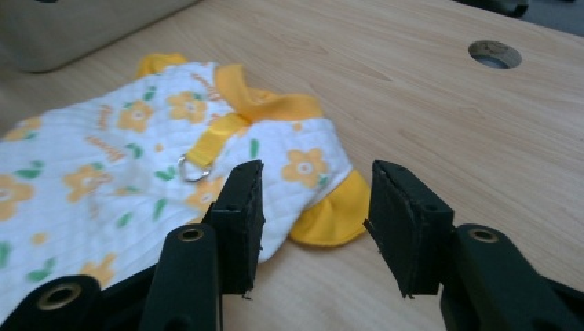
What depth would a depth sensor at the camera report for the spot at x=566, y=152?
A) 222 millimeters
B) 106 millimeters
A) 222 millimeters
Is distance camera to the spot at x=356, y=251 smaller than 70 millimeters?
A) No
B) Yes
A) No
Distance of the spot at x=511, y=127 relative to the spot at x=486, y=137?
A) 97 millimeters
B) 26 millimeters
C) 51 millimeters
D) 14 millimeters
B) 26 millimeters
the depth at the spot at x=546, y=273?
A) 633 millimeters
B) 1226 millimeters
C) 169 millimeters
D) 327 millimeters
C) 169 millimeters
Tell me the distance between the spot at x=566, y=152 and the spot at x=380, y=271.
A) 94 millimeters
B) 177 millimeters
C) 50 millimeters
B) 177 millimeters
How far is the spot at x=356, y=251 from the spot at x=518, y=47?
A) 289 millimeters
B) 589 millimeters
A) 289 millimeters
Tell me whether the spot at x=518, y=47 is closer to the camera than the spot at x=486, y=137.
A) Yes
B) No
B) No
